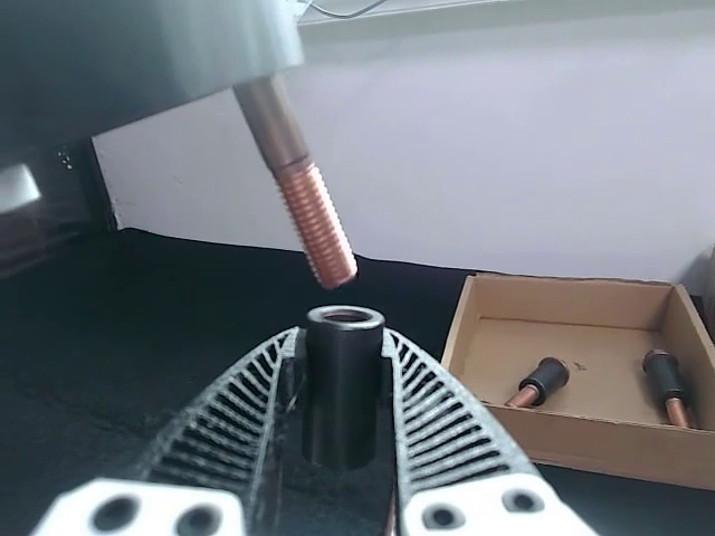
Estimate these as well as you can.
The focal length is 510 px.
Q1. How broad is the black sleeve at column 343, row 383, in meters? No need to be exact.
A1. 0.02

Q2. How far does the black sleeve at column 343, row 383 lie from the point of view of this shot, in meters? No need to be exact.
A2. 0.12

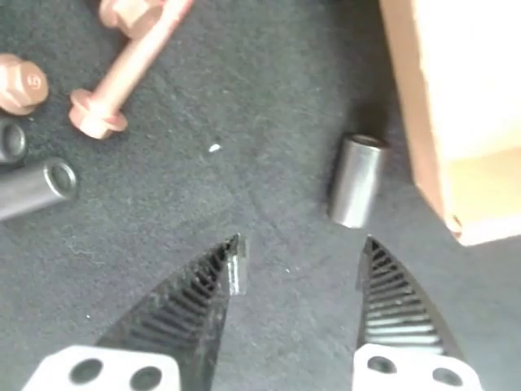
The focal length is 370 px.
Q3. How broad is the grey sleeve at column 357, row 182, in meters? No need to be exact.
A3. 0.02

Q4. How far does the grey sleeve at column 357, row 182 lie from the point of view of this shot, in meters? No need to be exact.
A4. 0.16

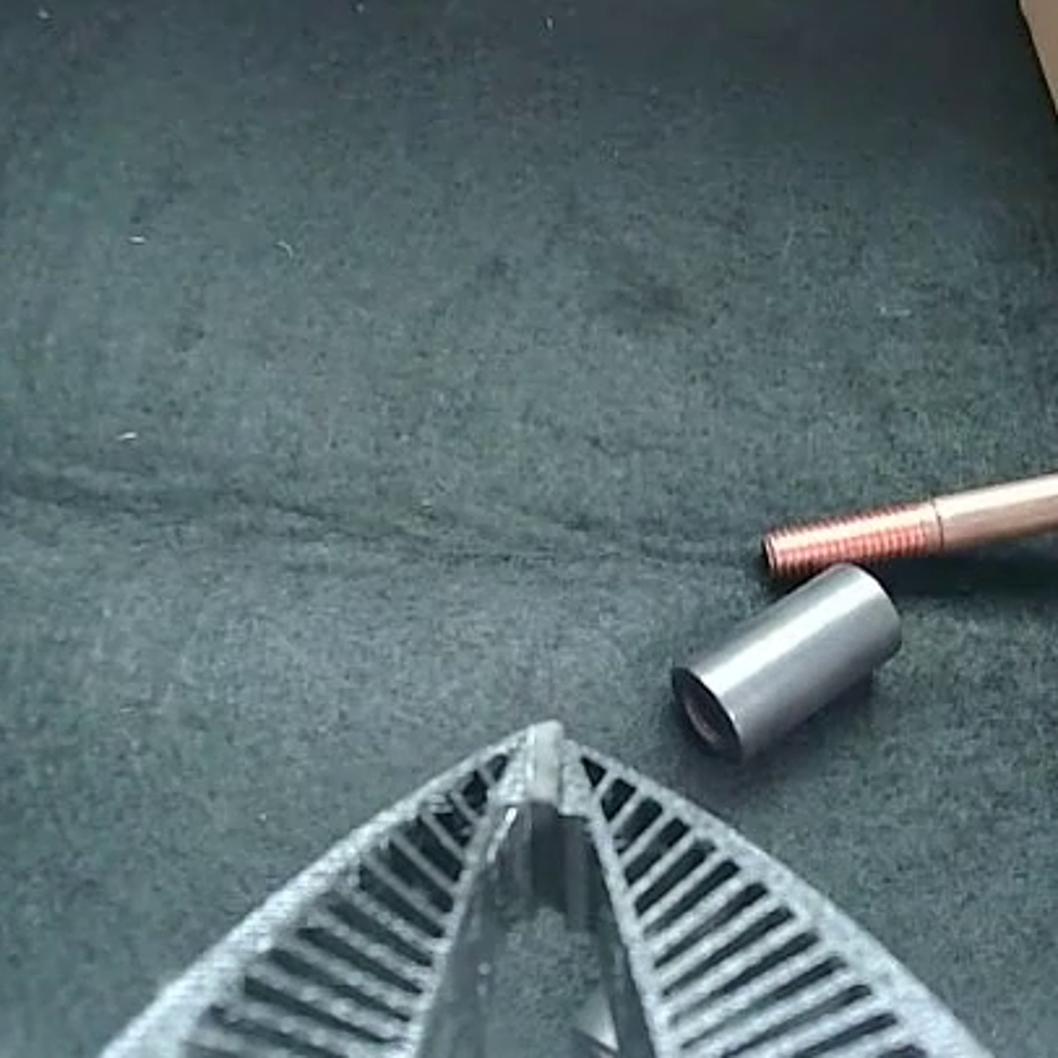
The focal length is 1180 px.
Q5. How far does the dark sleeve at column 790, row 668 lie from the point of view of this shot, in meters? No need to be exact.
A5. 0.18

